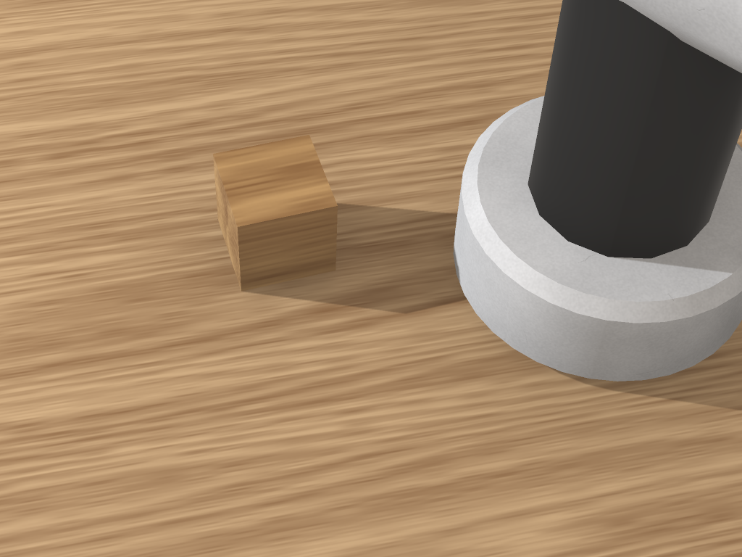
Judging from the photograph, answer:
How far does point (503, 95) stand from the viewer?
45.3 centimetres

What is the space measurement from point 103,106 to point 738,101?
8.27 inches

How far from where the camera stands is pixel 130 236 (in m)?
0.41

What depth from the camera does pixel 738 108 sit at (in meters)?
0.33

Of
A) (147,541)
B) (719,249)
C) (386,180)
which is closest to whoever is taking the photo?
(147,541)

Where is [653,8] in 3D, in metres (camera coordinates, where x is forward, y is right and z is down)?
(0.293, 0.061, -0.058)

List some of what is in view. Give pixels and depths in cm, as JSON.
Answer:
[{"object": "block", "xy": [276, 212], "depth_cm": 37.9}]

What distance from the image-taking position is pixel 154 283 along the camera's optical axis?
1.307 ft

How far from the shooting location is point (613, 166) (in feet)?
1.12

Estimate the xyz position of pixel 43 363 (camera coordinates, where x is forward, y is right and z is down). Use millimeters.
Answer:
(379, -91, 24)

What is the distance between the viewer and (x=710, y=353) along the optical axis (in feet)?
1.26

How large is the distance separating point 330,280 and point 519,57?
117 mm

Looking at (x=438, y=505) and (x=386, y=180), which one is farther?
(x=386, y=180)

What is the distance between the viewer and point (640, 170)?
1.111 feet

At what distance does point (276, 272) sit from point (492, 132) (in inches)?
2.93

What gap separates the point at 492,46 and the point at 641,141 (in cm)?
14.7

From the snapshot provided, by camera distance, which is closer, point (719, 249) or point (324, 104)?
point (719, 249)

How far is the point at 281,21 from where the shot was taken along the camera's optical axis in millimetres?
472
